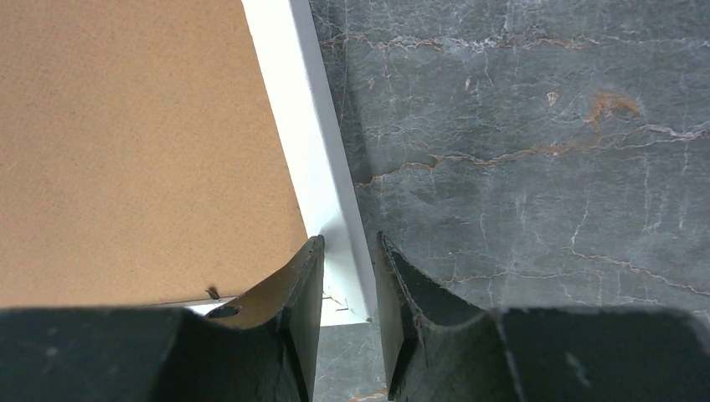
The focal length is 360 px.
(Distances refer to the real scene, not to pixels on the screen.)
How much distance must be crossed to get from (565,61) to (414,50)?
0.058 meters

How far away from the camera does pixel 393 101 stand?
0.155 m

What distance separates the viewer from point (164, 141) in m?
0.182

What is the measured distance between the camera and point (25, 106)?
0.628 ft

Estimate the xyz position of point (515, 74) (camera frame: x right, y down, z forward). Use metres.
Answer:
(0.064, -0.051, 0.142)

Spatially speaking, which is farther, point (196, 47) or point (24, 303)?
point (24, 303)

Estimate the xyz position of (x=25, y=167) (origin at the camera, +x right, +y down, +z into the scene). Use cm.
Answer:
(-18.5, -2.0, 20.3)

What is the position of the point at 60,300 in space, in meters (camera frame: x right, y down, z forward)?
(-0.190, 0.063, 0.232)

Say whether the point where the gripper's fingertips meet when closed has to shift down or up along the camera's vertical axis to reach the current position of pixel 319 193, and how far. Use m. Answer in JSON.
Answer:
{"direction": "up", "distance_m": 0.020}

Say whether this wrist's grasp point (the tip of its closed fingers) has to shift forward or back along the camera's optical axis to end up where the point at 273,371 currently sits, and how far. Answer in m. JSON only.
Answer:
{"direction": "back", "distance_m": 0.093}

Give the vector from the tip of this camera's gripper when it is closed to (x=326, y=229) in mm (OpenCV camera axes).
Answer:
(-11, -5, 14)

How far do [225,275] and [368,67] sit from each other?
13.3 cm

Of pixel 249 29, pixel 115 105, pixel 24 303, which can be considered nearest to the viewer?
pixel 249 29

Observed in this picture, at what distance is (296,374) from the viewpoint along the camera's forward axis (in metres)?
0.075

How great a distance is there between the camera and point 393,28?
14.6 centimetres

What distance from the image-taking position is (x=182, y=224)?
7.68 inches

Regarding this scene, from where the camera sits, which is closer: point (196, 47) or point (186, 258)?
point (196, 47)

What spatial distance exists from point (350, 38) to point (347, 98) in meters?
0.024

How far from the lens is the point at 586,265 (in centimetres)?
15.9

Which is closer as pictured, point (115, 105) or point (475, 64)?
point (475, 64)

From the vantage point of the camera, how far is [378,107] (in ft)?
0.515

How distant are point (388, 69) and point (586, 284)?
130 millimetres

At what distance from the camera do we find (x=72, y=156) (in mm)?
196

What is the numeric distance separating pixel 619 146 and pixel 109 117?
236mm

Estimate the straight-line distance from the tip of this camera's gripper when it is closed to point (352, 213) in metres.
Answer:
0.020

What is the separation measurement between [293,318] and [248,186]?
11.8cm

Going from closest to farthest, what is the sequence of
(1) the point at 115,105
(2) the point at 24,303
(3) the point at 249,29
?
(3) the point at 249,29 < (1) the point at 115,105 < (2) the point at 24,303
